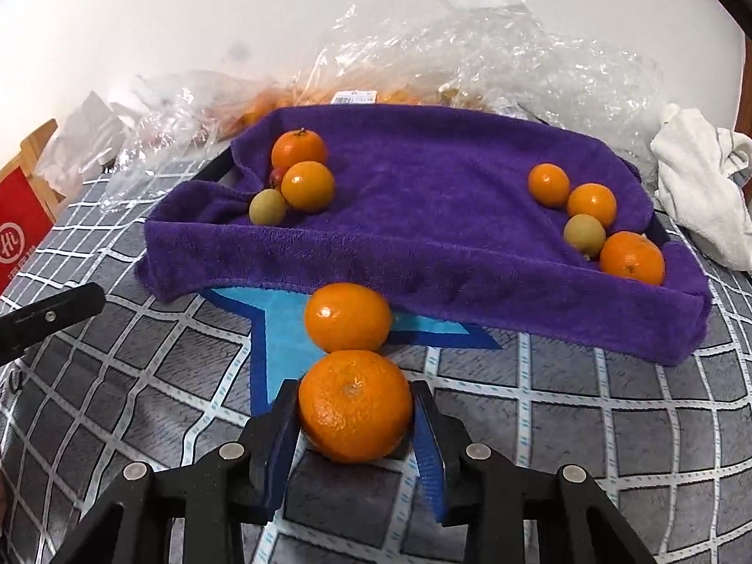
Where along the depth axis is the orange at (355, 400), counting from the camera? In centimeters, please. 10.0 centimeters or so.
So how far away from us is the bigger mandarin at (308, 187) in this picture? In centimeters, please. Somewhere near 19.3 centimeters.
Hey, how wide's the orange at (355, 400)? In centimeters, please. I'd put it at 3.7 centimeters.
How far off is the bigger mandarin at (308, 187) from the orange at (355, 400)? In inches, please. Looks like 5.6 inches.
